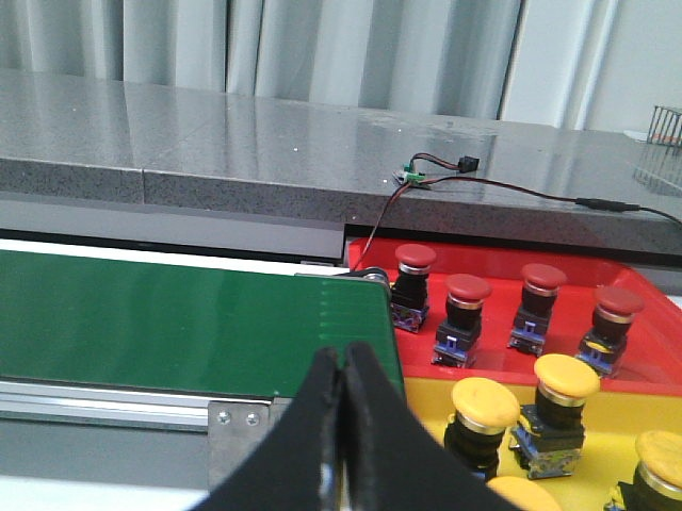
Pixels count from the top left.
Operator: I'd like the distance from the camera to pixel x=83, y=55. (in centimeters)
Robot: 115.0 centimeters.
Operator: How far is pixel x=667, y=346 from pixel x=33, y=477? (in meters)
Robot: 0.525 meters.
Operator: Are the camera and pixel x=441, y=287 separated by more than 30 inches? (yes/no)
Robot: No.
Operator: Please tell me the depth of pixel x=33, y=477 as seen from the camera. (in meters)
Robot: 0.311 meters.
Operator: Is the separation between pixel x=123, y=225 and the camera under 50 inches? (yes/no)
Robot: Yes.
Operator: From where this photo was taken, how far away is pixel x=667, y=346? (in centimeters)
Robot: 49.8 centimeters.
